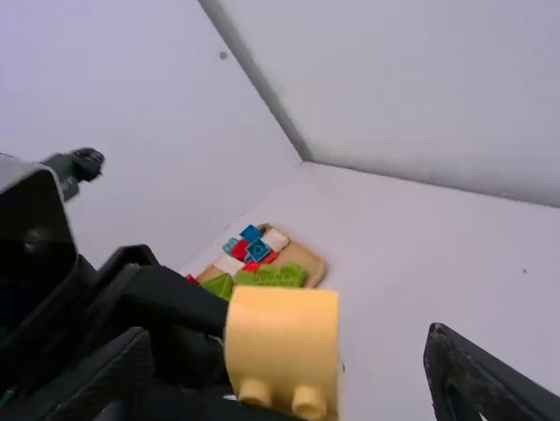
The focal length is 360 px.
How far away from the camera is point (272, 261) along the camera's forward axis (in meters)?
0.613

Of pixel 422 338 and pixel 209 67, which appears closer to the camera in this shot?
pixel 422 338

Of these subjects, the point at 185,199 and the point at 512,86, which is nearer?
the point at 512,86

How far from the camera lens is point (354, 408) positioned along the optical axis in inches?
13.14

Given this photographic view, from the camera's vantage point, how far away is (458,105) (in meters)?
0.431

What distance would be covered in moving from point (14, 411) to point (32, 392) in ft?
0.210

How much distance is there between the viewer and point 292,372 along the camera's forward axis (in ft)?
0.324

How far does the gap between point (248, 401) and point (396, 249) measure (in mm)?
405

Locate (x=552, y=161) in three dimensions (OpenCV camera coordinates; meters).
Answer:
(0.292, -0.052, 0.378)

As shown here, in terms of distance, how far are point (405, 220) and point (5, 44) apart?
28.53 inches

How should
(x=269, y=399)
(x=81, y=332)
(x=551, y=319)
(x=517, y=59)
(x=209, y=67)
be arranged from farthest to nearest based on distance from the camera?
(x=209, y=67) → (x=517, y=59) → (x=551, y=319) → (x=81, y=332) → (x=269, y=399)

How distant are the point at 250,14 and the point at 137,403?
2.393 ft

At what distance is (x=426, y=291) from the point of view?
392mm

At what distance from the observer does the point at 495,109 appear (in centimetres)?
39.2

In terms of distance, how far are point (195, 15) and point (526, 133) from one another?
2.144 feet

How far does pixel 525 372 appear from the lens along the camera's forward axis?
27.8 centimetres

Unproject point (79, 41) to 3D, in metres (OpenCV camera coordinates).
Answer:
(-0.371, -0.312, 0.664)

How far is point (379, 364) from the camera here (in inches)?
13.97

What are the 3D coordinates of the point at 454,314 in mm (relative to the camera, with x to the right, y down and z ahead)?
(174, 103, 352)

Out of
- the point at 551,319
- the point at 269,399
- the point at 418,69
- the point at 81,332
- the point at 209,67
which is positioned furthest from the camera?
the point at 209,67

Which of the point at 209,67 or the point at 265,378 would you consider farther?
the point at 209,67

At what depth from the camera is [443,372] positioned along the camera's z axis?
8.3cm

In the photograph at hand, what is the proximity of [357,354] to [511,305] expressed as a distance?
15.6cm
